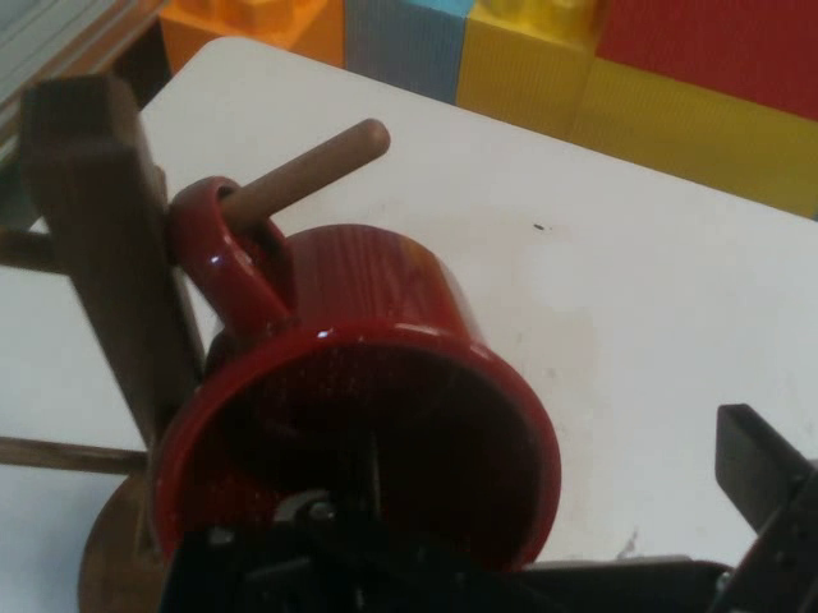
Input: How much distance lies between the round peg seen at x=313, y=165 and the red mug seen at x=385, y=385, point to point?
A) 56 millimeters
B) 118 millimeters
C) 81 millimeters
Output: C) 81 millimeters
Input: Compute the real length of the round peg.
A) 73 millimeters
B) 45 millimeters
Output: B) 45 millimeters
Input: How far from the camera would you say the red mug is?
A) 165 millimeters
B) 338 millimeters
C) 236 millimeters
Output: C) 236 millimeters
